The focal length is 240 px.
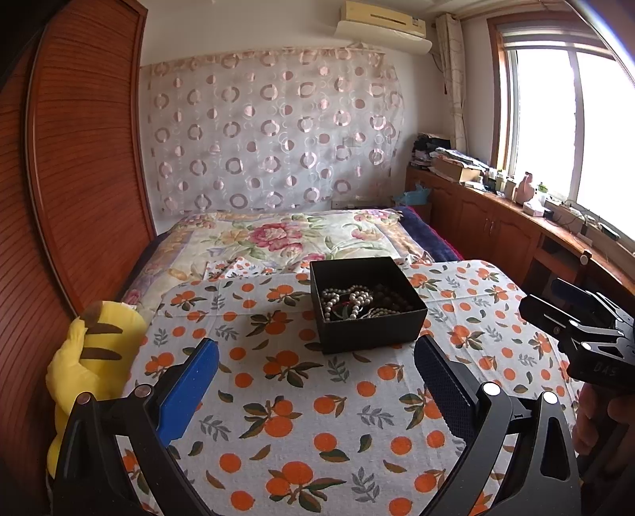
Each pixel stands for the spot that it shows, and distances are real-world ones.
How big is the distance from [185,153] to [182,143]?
10.1cm

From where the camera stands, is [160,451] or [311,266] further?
[311,266]

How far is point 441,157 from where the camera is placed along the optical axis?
161.1 cm

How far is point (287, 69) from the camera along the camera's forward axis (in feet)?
4.925

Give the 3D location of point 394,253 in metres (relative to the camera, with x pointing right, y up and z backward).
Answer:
(0.347, 0.073, -1.055)

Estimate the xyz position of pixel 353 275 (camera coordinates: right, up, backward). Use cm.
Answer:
(5.6, -0.9, -37.1)

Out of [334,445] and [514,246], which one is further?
[514,246]

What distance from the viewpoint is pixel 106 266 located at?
694mm

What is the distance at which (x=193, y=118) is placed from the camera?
1557 millimetres

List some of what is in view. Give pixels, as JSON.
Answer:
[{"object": "window", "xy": [572, 127]}, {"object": "air conditioner", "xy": [383, 22]}]

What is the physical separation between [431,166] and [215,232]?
5.944 ft

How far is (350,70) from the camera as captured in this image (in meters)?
1.574

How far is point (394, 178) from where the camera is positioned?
86.22 inches

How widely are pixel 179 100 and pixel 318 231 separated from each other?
1697mm

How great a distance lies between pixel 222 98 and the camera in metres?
1.529

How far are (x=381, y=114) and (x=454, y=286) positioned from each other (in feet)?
6.700

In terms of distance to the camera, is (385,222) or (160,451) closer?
(160,451)

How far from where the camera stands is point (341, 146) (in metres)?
1.950
